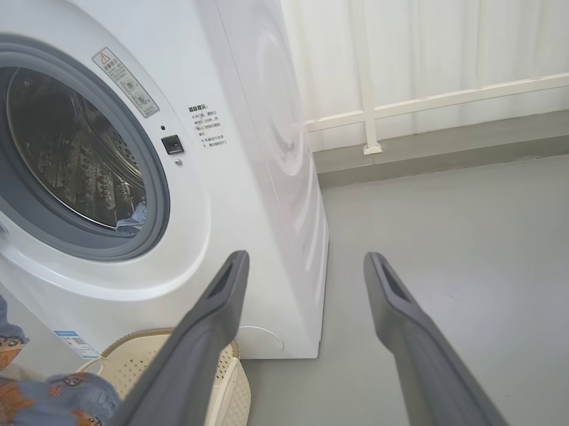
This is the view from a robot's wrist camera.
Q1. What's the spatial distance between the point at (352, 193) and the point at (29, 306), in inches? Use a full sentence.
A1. The 3D distance between the point at (352, 193) and the point at (29, 306) comes to 39.0 inches.

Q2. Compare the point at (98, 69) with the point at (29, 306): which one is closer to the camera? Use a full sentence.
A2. Looking at the point at (98, 69) and the point at (29, 306), the camera sits closer to the point at (98, 69).

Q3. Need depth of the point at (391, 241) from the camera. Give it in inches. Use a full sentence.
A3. The point at (391, 241) lies at roughly 32.4 inches from the camera.

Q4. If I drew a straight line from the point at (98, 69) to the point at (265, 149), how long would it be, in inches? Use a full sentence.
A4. Measured in 3D, the distance from the point at (98, 69) to the point at (265, 149) is 8.2 inches.

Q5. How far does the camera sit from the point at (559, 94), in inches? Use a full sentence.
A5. By my estimate, the point at (559, 94) is 43.1 inches from the camera.

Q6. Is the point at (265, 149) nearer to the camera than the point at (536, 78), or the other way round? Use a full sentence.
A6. Comparing how far the point at (536, 78) and the point at (265, 149) are from the camera, the nearer is the point at (265, 149).

